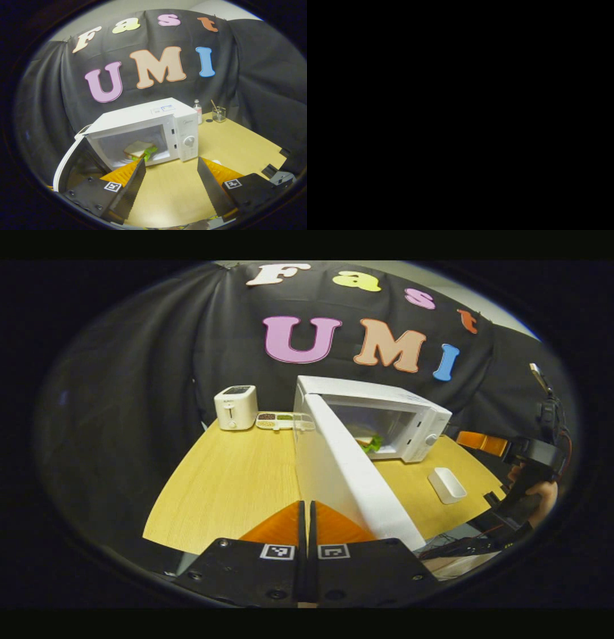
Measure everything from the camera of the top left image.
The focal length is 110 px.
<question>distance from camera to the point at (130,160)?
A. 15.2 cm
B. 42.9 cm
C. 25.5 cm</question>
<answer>B</answer>
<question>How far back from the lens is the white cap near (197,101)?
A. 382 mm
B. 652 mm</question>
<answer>B</answer>
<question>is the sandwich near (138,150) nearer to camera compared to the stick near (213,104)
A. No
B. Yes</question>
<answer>B</answer>
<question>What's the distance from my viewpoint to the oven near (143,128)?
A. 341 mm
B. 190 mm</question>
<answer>A</answer>
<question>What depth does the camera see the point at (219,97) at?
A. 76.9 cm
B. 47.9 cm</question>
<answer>A</answer>
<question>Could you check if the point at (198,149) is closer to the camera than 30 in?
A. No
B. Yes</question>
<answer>B</answer>
